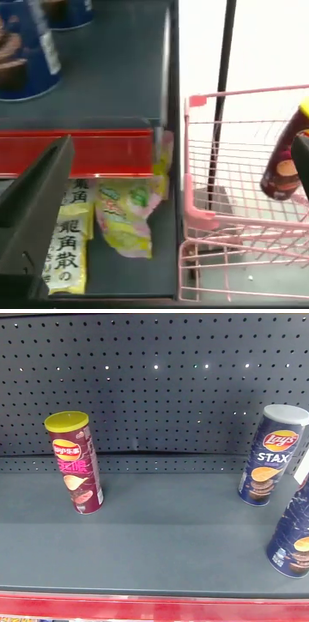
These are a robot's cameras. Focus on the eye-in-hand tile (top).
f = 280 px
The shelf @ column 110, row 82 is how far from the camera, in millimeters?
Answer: 248 mm.
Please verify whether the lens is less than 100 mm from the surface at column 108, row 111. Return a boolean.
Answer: False
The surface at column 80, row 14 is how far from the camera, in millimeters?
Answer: 338 mm.
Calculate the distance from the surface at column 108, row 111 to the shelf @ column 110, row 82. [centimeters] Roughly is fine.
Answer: 5 cm.
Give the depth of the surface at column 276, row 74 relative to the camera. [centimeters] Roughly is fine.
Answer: 210 cm.
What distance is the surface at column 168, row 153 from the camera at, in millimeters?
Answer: 547 mm.
